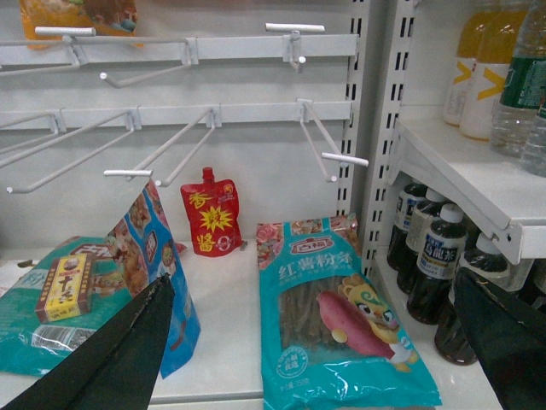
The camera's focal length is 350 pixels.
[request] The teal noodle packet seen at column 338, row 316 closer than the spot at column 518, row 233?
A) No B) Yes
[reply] A)
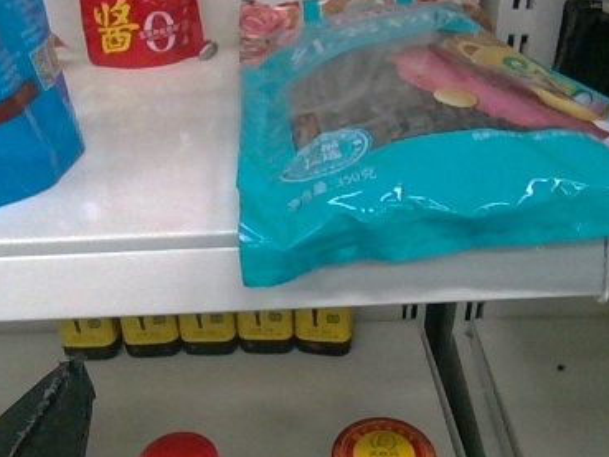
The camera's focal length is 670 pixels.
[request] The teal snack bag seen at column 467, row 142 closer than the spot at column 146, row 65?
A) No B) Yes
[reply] B)
